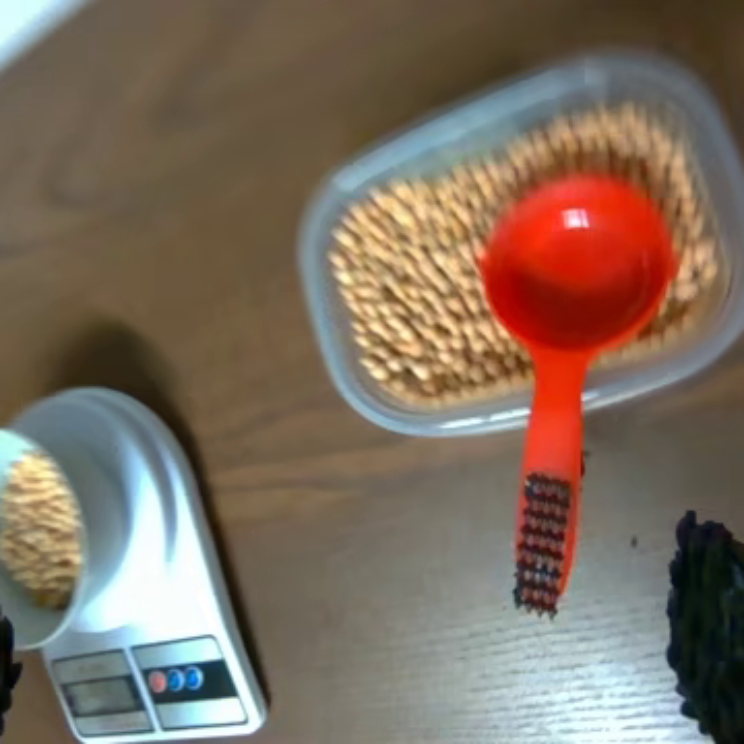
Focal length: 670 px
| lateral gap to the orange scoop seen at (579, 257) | Right by 9.9 cm |
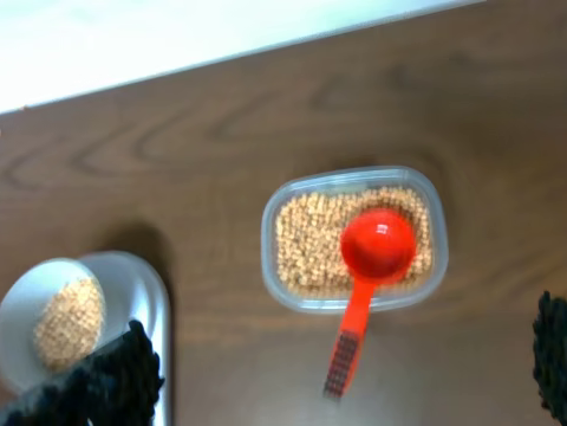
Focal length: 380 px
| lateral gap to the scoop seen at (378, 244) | Right by 4.0 cm |
